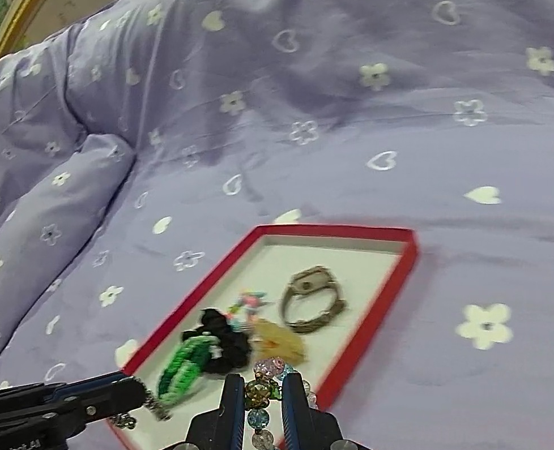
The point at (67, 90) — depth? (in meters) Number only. 0.783
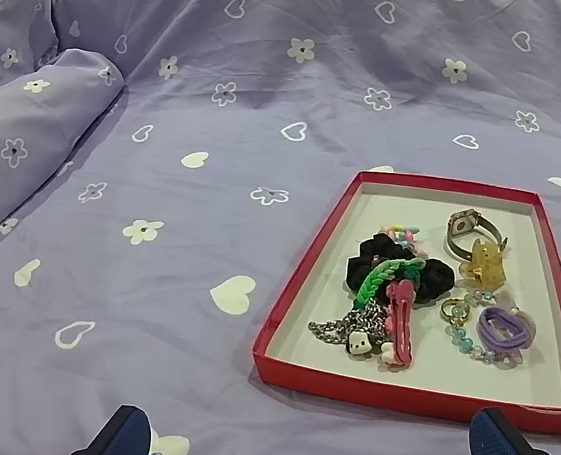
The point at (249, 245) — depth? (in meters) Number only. 0.356
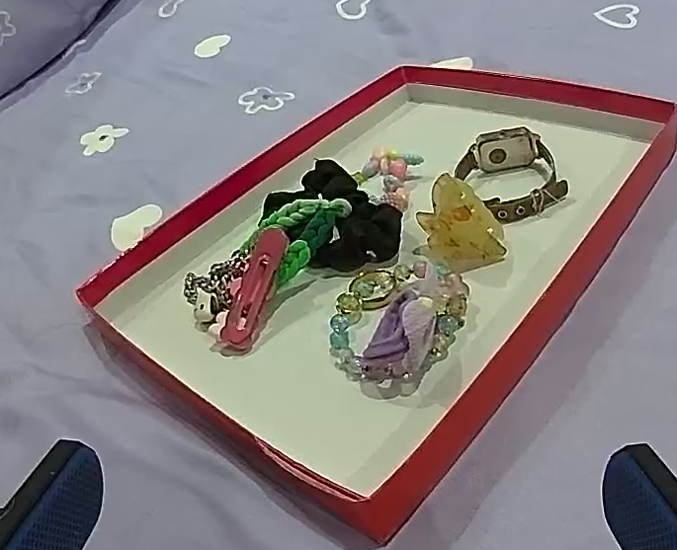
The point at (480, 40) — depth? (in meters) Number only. 0.450
